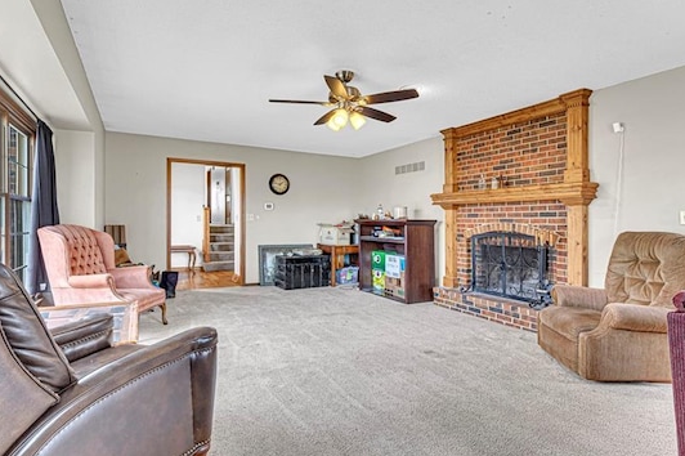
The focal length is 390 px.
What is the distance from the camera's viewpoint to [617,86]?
343 cm

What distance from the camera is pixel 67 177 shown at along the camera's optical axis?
13.7 ft

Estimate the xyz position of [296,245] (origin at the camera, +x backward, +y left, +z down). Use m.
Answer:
(-6.78, 0.80, 0.30)

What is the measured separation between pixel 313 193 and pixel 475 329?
394 centimetres

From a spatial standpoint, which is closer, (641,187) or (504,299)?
(641,187)

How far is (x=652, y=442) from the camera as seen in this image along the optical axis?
6.23 ft

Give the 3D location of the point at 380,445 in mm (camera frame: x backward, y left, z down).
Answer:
(-1870, -182, 1033)

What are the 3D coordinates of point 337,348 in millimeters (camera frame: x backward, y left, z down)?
(-3269, 37, 1006)

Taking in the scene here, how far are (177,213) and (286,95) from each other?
5.97m

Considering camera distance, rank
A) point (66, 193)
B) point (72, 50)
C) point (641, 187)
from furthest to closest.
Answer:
point (66, 193) > point (641, 187) > point (72, 50)

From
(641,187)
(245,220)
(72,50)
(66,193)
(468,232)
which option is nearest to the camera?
(72,50)

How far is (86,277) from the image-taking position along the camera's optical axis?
3.21 meters

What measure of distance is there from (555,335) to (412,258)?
93.5 inches

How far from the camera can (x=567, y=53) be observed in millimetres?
2823

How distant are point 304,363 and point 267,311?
177 centimetres

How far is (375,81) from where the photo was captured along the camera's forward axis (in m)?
3.38

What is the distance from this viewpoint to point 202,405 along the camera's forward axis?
1596mm

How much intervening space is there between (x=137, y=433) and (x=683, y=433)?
6.27 ft

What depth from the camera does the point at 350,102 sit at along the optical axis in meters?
3.14

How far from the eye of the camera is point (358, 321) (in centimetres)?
415

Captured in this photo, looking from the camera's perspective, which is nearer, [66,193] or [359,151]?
[66,193]

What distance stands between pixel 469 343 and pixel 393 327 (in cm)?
77

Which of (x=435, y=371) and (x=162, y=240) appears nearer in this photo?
(x=435, y=371)
